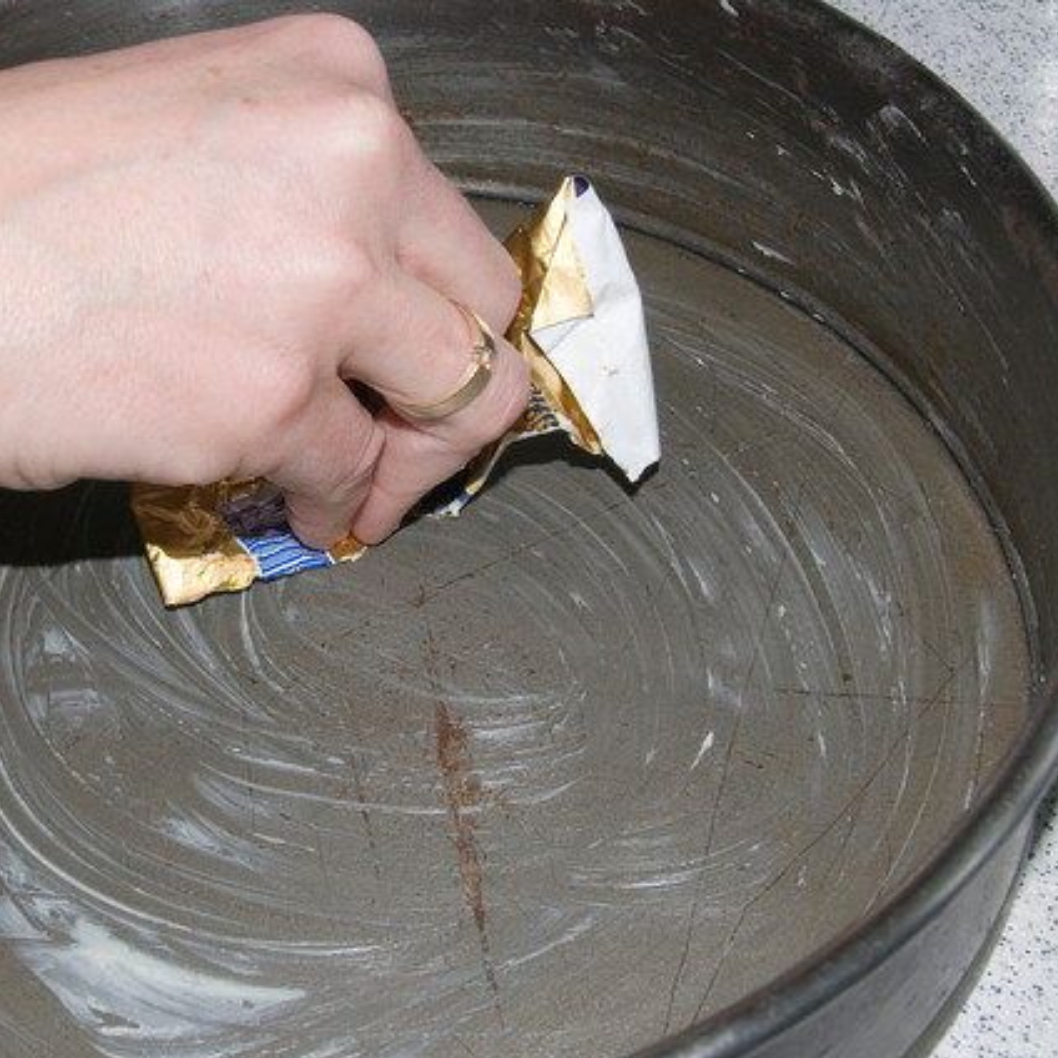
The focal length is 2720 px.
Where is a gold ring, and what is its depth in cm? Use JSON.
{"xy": [470, 380], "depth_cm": 44.4}
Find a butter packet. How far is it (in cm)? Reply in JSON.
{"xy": [565, 397], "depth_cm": 49.7}
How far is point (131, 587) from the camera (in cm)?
51.2
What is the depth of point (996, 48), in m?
0.579
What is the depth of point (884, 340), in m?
0.531
